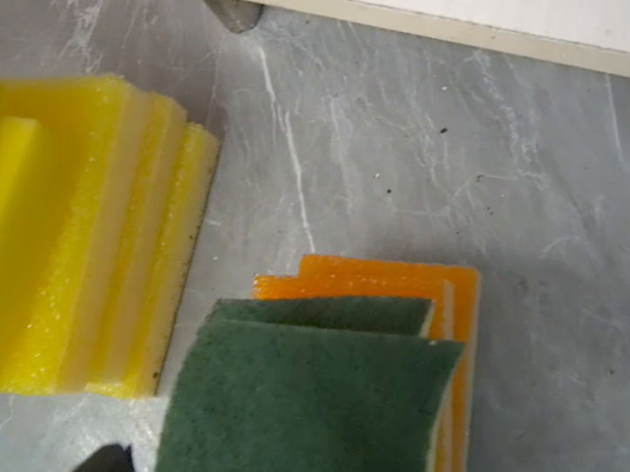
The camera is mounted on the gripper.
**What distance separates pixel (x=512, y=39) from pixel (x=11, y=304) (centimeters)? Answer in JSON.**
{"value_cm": 19.9}

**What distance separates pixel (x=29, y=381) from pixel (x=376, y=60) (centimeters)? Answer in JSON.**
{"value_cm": 18.9}

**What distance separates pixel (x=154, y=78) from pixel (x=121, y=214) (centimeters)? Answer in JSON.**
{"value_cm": 10.5}

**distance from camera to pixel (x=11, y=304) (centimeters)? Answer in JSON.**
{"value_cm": 23.4}

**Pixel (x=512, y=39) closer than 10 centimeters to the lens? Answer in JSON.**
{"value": false}

